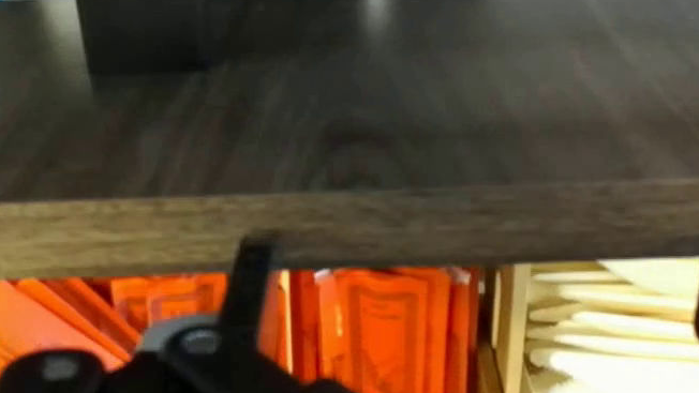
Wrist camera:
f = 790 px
closest to lens, point (539, 286) or point (512, 189):
Point (512, 189).
closest to lens, point (74, 361) or point (534, 76):
Point (74, 361).
closest to lens, point (97, 337) or point (584, 57):
Point (584, 57).
point (149, 282) depth:
249 mm.
line length point (512, 189) to point (149, 282):
137 mm.
